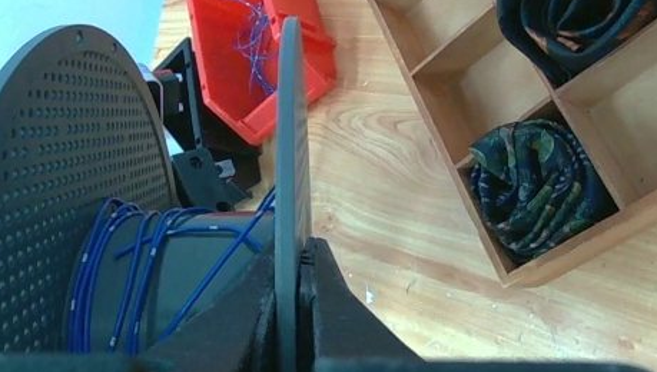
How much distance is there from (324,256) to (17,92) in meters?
0.077

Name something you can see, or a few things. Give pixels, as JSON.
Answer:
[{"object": "red bin", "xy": [255, 30]}]

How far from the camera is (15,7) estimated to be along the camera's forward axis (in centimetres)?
77.4

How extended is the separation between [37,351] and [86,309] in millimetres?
16

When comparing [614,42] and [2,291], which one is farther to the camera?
[614,42]

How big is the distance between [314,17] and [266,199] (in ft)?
0.611

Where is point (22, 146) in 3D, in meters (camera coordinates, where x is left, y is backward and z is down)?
(0.068, -0.136, -0.009)

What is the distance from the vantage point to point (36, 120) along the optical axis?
14.1 cm

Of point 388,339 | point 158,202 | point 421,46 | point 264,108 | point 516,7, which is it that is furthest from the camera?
point 264,108

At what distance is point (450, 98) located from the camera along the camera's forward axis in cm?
48.9

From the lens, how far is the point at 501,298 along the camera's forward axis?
44.6 centimetres

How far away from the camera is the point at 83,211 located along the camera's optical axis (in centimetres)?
16.1

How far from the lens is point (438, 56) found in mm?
456

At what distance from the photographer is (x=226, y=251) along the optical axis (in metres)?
0.168

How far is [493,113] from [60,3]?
2.041 ft

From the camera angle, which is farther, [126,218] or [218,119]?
[218,119]

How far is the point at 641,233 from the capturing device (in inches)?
15.06

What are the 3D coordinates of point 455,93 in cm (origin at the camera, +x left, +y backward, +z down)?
(-10.1, -48.8, -7.4)
